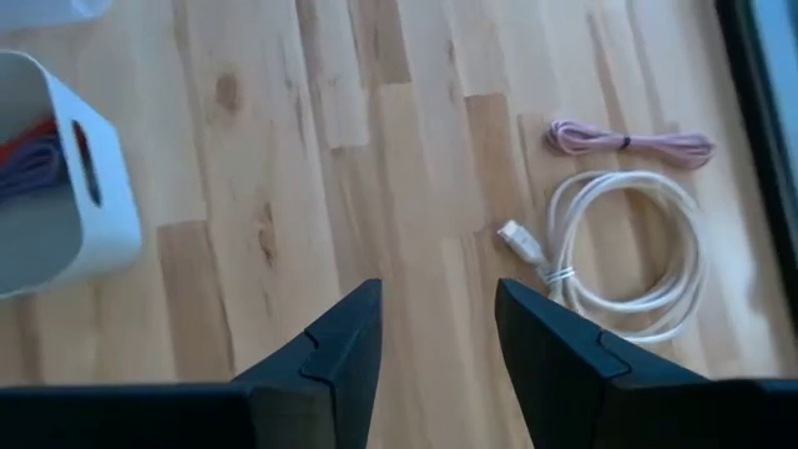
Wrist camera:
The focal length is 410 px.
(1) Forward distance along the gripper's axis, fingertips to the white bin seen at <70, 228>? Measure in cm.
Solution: 18.1 centimeters from the fingertips.
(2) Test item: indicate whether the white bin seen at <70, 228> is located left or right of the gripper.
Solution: Left, as far as I can tell.
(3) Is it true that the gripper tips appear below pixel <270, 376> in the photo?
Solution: No.
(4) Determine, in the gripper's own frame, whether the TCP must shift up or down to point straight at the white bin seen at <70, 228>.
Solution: Go down.
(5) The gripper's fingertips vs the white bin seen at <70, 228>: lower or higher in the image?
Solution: The gripper's fingertips are lower in the image.
